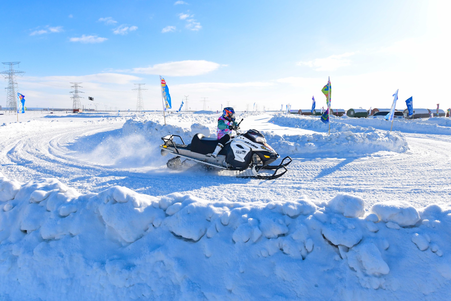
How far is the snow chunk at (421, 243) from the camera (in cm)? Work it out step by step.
Endpoints: (413, 234), (427, 248)
Real size ≈ 19.6 cm
Apparent size = √((427 − 413)² + (248 − 234)²) = 20 px
Focal length ≈ 230 px
Depth = focal length × real size ÷ apparent size = 230 × 19.6 ÷ 20 = 225.4 cm
